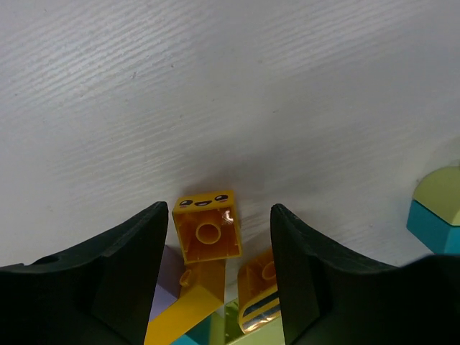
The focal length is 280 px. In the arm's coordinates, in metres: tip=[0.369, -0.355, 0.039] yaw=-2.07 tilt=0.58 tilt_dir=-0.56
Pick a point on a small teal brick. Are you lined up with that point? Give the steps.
Small teal brick: at (438, 235)
Where the gripper would land: (216, 208)
Error right in the image ≈ 0.113 m
Error up in the image ≈ -0.008 m
Image right, in the arm's axes = (cos(yaw), sin(yaw)) = (cos(-2.07), sin(-2.07)) = (-0.479, -0.878)
Image up, in the arm's axes = (-sin(yaw), cos(yaw)) = (0.878, -0.479)
Move = error right · image right + error up · image up = 0.113 · (-0.479, -0.878) + (-0.008) · (0.878, -0.479) = (-0.061, -0.095) m
Goal = tip + move = (0.369, -0.355) + (-0.061, -0.095) = (0.308, -0.450) m
Distance to move = √((-0.061)² + (-0.095)²) = 0.113 m
Lined up (within 0.02 m)? 0.113 ≥ 0.02, so no
